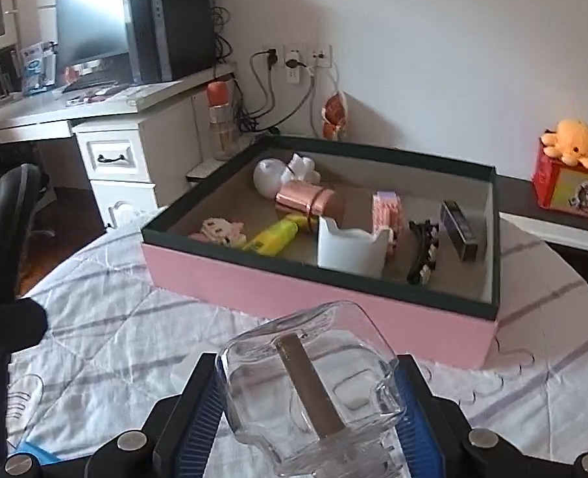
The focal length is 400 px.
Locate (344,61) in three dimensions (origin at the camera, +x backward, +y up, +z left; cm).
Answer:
(-124.9, 59.9, -16.7)

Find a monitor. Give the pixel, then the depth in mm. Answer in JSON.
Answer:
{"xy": [91, 21], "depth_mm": 1314}

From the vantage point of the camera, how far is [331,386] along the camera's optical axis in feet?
0.333

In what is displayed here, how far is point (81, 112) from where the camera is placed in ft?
3.500

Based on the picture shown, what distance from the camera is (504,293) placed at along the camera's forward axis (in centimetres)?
30.2

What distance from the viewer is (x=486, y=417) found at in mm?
210

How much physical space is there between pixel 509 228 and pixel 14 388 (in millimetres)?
490

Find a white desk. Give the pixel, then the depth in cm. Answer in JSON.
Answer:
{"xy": [130, 124], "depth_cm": 101.5}

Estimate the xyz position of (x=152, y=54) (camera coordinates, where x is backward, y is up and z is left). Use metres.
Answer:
(-1.112, 0.583, 0.446)

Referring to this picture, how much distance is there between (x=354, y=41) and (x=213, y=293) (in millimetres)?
1159

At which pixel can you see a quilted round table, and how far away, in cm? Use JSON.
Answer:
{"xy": [538, 404], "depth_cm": 21.0}

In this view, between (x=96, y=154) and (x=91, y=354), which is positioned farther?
(x=96, y=154)

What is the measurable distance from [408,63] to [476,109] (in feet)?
0.876

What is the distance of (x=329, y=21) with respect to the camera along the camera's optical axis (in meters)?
1.192

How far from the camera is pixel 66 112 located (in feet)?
3.569

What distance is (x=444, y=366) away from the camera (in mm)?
250

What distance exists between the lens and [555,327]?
263mm

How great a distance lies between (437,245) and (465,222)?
0.133 feet

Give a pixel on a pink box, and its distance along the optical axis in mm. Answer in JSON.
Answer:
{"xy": [311, 289], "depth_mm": 267}

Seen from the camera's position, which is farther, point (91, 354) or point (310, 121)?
point (310, 121)

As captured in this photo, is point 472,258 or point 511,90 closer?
point 472,258
